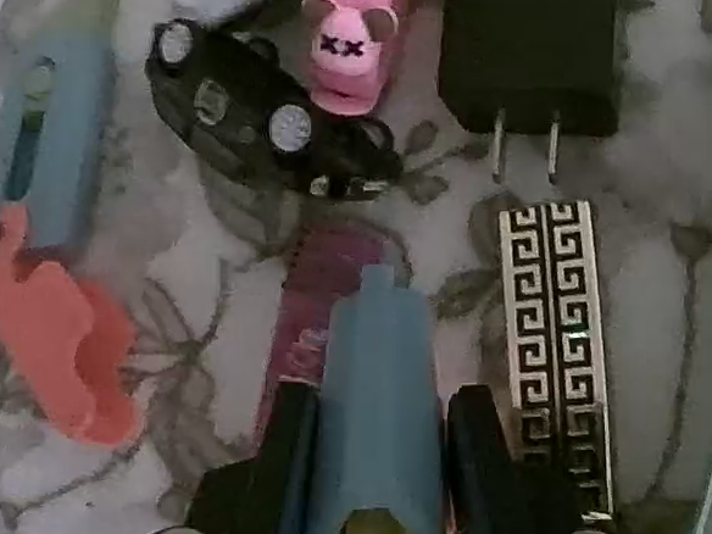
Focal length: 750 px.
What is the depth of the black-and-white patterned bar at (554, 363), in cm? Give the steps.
Physical size ≈ 1.9 cm
Endpoints: (508, 367), (605, 359)
Size in pixels = √((605 − 508)² + (367 − 359)²) = 97 px
Depth = focal length × physical size ÷ size in pixels = 750 × 1.9 ÷ 97 = 14.7 cm
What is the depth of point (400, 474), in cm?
9.7
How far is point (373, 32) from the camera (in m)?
0.151
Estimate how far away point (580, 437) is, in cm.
13.4
